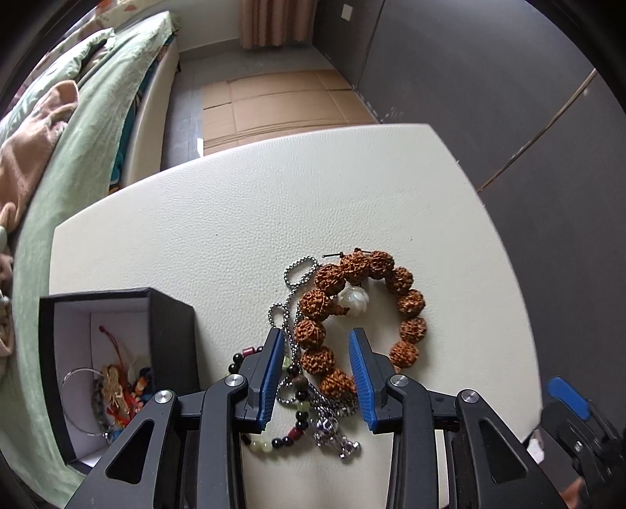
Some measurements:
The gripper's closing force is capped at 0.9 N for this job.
> Depth of the silver charm at pixel (333, 430) from the viewer? Report lengths in centimetres.
12.8 cm
> Compute the depth of the white carved bead at pixel (354, 299) in camera coordinates. Report lengths in centimetres.
14.4 cm
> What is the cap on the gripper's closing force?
0.9 N
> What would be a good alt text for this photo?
A gripper with blue tips reaches toward beaded jewellery on a white surface, beside an open black box.
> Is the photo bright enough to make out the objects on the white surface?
Yes, it's well lit.
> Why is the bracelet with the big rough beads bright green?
It isn't green; its big rough beads are brown.
